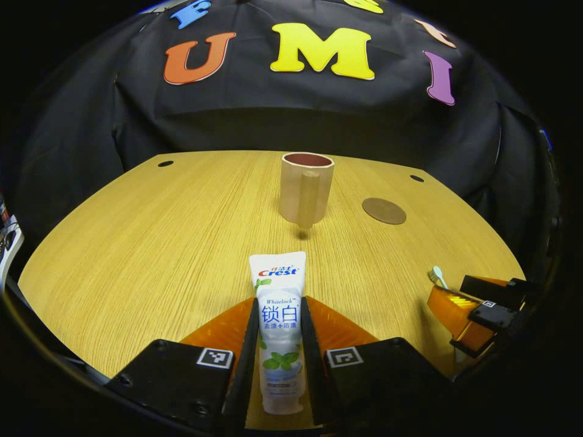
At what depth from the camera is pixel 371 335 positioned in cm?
8.3

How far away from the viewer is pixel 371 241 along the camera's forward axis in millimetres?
264

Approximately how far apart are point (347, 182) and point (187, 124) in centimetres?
57.2

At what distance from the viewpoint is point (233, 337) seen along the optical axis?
8.4 cm

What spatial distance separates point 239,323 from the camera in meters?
0.100

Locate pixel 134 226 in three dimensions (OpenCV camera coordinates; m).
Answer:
(-0.263, 0.012, 0.248)

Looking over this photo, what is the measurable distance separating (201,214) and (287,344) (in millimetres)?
257

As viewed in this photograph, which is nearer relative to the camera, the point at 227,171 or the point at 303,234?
the point at 303,234

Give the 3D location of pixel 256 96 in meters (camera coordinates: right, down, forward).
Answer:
(-0.103, -0.439, 0.491)

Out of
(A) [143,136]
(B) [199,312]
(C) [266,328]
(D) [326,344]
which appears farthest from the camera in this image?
(A) [143,136]

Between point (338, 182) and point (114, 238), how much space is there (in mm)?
462

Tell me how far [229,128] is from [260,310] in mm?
619

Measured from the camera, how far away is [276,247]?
0.245 m

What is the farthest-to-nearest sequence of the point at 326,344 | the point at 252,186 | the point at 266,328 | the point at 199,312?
the point at 252,186
the point at 199,312
the point at 266,328
the point at 326,344

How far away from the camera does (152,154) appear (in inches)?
23.18

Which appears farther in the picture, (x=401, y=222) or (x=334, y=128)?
(x=334, y=128)

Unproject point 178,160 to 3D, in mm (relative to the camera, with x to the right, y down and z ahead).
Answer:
(-355, -212, 514)

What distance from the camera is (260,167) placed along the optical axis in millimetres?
473

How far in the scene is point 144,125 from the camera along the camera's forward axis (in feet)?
1.650

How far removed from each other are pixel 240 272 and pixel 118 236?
22.8 cm

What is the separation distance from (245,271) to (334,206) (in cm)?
20.3

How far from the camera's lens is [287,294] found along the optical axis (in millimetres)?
133

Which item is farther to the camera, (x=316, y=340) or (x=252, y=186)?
(x=252, y=186)
